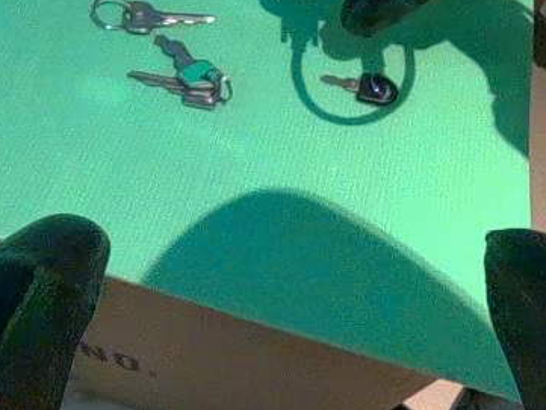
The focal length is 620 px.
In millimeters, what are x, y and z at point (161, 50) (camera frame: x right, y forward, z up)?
(-61, 334, 85)

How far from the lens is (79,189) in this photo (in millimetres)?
283

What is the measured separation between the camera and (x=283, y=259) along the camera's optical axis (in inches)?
11.33

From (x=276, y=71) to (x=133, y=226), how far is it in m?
0.12

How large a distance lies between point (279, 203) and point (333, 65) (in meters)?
0.10

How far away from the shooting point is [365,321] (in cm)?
28.1

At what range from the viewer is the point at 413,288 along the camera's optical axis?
0.29 meters

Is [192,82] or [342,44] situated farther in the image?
[342,44]

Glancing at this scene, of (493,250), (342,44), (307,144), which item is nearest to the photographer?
(493,250)

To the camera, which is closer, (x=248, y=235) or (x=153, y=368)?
(x=248, y=235)

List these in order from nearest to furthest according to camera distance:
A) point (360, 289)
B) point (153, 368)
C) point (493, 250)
point (493, 250), point (360, 289), point (153, 368)

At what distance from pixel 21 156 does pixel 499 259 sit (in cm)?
24.6

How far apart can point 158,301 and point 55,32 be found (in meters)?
0.16

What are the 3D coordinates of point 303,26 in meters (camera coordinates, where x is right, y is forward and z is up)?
(0.018, 0.364, 0.105)

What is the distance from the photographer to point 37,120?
29.7 cm

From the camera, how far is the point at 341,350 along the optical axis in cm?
27.6

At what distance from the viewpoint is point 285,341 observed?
0.29 m

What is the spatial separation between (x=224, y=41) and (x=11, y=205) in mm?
150

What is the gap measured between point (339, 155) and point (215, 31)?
4.07 inches

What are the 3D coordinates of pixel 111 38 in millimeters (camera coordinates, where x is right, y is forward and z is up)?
(-89, 332, 91)

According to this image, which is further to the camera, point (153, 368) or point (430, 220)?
point (153, 368)

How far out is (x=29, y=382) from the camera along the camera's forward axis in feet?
0.23

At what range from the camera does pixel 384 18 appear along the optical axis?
1.022 ft
